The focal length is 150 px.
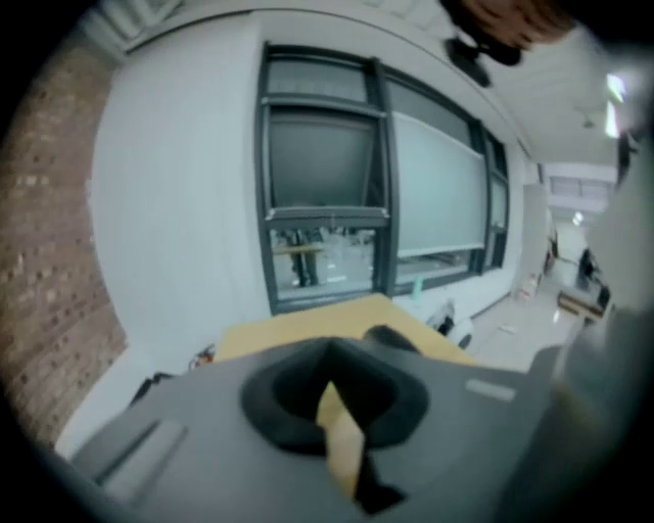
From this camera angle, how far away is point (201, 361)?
56.4cm

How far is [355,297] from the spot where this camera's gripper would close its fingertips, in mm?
1126

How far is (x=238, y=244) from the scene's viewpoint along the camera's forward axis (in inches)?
23.75

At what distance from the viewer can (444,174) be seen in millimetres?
1110

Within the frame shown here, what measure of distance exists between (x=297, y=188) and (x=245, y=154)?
1.722 ft

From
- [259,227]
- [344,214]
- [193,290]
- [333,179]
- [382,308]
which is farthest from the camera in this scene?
[333,179]

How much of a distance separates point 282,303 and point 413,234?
119.1 cm

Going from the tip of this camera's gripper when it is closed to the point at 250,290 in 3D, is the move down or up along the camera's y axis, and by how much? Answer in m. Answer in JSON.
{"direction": "down", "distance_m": 0.085}

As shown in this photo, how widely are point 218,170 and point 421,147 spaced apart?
1.472 meters

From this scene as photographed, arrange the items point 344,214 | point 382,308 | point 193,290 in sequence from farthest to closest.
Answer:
point 344,214 → point 193,290 → point 382,308

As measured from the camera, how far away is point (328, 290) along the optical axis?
1.317m

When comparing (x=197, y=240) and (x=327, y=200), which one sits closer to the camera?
(x=197, y=240)

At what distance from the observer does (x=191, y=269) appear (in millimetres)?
567

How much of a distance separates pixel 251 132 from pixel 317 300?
1.181 m

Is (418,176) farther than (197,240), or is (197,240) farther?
(418,176)

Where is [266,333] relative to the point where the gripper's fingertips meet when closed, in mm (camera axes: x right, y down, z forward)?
(-190, 163, 303)

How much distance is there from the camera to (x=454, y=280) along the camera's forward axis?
142.1 cm

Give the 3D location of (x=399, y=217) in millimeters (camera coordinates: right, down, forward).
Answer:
(513, -316, 1024)

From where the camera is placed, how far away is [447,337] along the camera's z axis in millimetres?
801

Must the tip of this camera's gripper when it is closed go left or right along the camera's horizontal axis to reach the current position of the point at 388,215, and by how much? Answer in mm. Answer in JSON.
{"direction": "right", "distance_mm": 427}

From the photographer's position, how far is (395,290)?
1.237 metres

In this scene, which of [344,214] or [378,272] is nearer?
[344,214]

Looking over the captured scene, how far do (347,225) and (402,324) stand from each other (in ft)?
2.335

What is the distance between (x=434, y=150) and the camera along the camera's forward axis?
103.7cm

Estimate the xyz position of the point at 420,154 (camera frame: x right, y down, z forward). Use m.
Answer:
(0.780, -0.894, 1.023)

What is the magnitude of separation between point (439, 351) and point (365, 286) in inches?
41.75

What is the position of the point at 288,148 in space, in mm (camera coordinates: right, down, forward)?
(-280, -810, 944)
